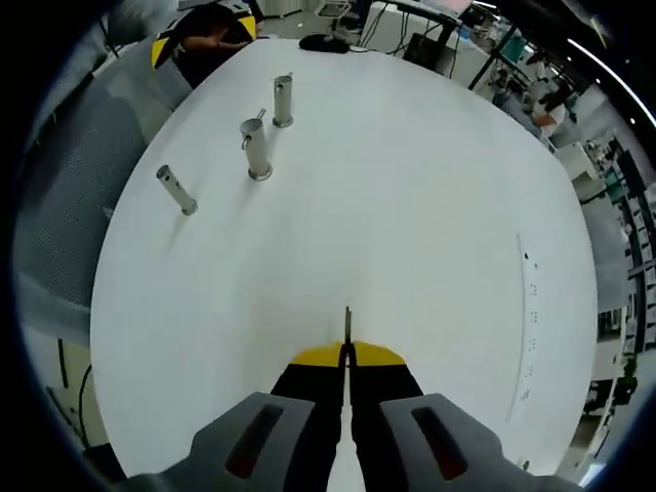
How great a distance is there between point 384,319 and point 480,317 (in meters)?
0.123

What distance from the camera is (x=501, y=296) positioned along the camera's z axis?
0.217m

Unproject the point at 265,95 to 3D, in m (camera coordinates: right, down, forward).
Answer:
(-0.109, -0.224, 0.248)

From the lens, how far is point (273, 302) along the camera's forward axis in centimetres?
17.2

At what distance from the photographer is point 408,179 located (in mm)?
238

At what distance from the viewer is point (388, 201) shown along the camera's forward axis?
0.223 metres

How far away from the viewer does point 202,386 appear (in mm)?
135

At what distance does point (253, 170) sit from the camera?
0.192 metres

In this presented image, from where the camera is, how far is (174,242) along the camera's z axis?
6.64 inches

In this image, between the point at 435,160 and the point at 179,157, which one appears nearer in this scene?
the point at 179,157

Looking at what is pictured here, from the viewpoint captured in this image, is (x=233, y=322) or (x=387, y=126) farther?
(x=387, y=126)

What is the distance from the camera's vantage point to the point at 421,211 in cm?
22.7

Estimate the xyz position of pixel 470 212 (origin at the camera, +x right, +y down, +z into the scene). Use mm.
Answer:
(170, -46, 244)

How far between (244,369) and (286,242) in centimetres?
12.0

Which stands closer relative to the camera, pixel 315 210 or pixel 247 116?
pixel 315 210

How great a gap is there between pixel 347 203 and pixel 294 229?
0.193 ft

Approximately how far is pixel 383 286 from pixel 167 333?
21.2 cm
